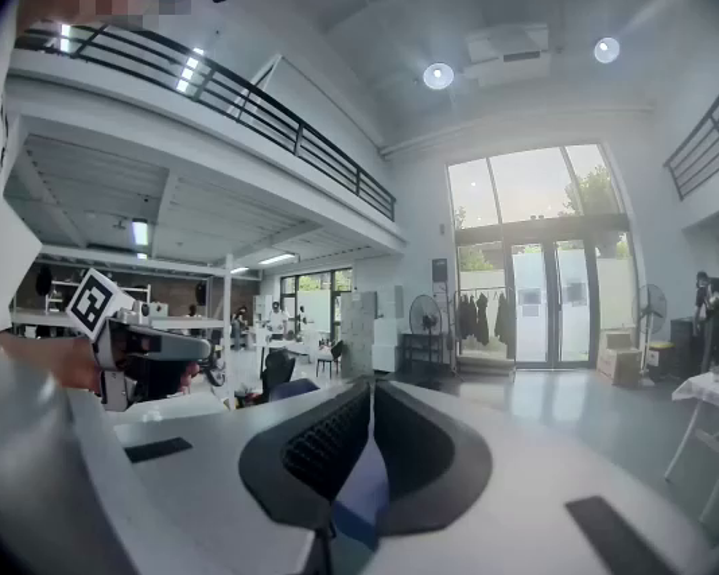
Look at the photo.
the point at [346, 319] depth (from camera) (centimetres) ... 445.9
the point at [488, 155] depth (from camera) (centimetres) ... 341.4
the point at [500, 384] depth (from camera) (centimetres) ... 262.3
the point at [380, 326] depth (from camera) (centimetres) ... 394.0
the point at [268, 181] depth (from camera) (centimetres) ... 177.6
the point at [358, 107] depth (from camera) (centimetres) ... 324.7
